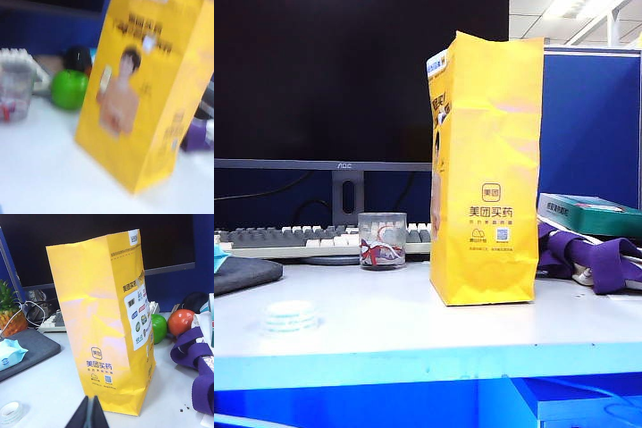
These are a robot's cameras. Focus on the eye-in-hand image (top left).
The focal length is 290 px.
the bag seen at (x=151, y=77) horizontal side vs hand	Right
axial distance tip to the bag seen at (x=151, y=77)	27.1 centimetres
